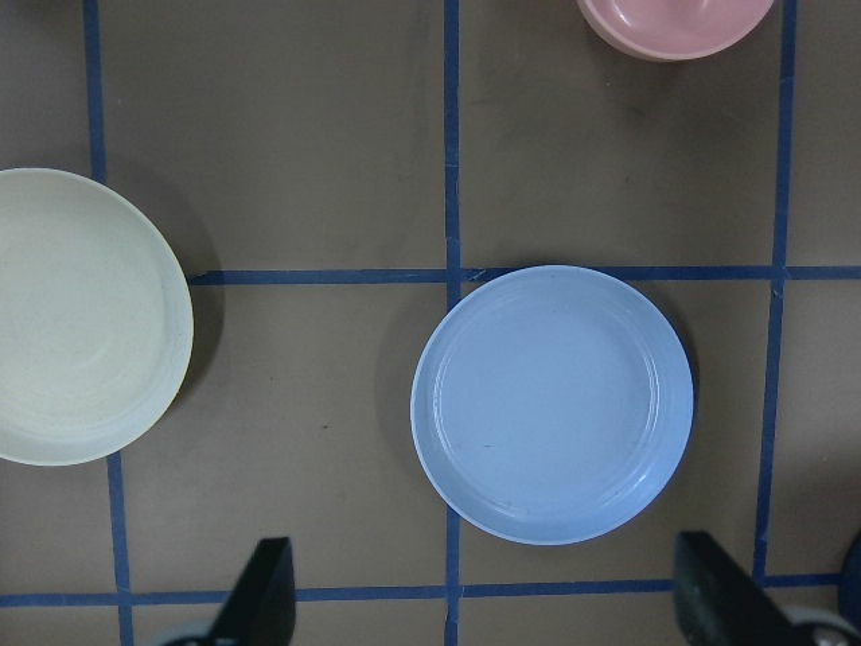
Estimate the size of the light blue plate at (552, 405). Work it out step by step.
Physical size ≈ 20.2 cm
Opposite edges: (410, 405), (693, 405)
Size in the image = 693 - 410 = 283 px
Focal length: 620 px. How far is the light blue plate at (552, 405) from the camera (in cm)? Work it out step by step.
Depth = focal length · physical size / size in the image = 620 · 20.2 / 283 = 44.3 cm
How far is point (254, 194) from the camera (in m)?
0.438
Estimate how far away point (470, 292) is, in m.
0.453
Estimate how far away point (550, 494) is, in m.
0.467
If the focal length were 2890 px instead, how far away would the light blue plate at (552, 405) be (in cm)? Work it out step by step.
Depth = focal length · physical size / size in the image = 2890 · 20.2 / 283 = 206.3 cm
